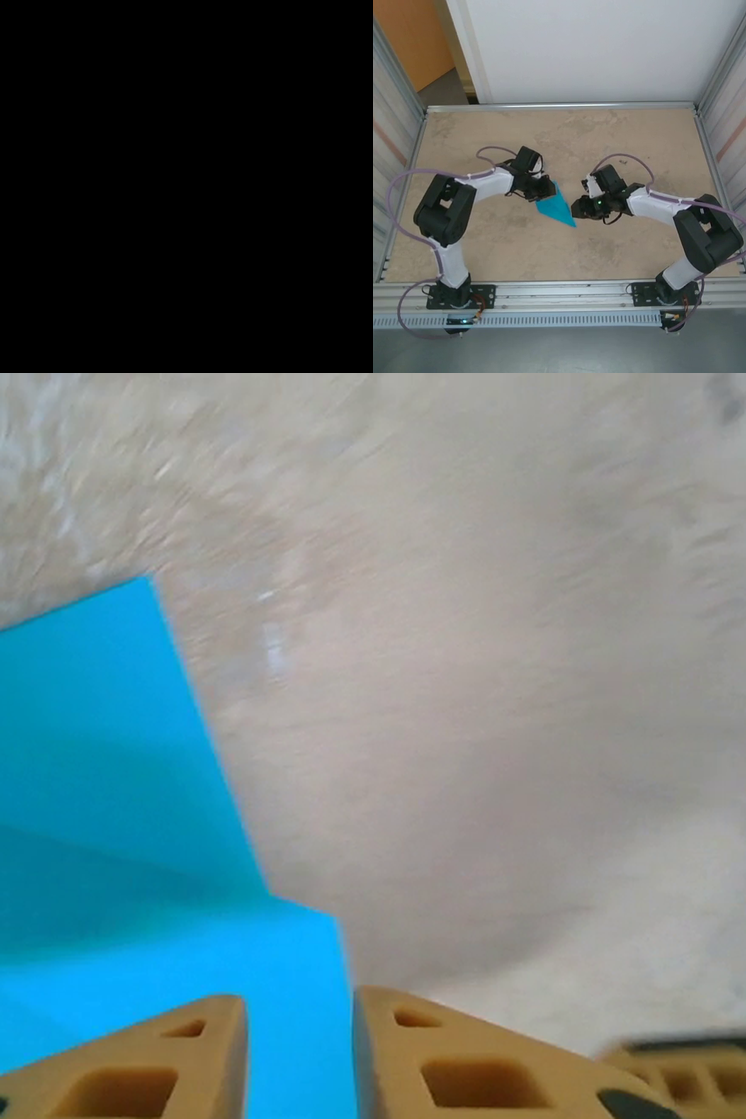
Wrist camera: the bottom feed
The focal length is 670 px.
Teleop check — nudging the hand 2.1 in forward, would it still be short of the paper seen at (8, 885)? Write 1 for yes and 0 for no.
0

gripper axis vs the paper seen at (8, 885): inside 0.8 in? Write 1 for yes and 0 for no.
0

